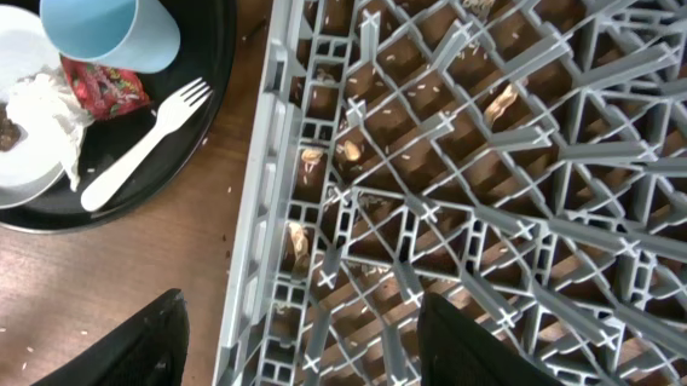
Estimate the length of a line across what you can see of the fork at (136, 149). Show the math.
Actual size ≈ 16.1 cm
Endpoints: (82, 205), (203, 82)
Size in pixels = √((203 - 82)² + (205 - 82)²) = 173 px
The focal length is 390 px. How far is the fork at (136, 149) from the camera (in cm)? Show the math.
Distance = focal length × actual size / size in pixels = 390 × 16.1 / 173 = 36.3 cm
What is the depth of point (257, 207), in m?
0.244
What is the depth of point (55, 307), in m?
0.376
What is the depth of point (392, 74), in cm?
31.9
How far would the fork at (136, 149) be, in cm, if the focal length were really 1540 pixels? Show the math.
Distance = focal length × actual size / size in pixels = 1540 × 16.1 / 173 = 143.3 cm
